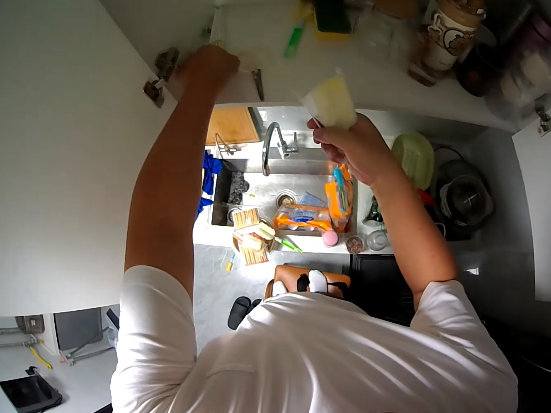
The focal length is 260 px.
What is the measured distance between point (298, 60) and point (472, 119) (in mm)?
395

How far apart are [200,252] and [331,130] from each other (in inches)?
66.75

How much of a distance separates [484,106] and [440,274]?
369 mm

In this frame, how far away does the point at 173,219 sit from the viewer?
0.273 m

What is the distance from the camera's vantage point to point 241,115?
107.3 cm

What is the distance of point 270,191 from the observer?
1.491 metres

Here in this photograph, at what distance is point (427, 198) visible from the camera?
0.920m

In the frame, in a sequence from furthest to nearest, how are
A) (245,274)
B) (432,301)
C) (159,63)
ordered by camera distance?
(245,274) > (159,63) > (432,301)

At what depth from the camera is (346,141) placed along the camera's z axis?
1.086 ft

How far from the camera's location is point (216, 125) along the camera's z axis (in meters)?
1.094

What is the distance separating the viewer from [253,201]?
1488mm

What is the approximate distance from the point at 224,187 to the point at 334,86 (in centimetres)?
119.0

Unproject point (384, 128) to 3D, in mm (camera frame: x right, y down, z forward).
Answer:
(504, -368, 1073)

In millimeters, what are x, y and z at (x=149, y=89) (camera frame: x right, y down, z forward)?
(-212, -185, 348)

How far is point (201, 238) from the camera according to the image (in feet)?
3.989

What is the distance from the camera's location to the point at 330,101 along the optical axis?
1.046 feet

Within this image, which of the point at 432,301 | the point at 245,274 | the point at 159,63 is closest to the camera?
the point at 432,301

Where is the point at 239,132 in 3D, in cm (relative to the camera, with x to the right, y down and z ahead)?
(-18.0, -36.0, 121.3)

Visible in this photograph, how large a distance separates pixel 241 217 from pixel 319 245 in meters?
0.386

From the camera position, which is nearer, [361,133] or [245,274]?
[361,133]

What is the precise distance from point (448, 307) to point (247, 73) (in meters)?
0.532
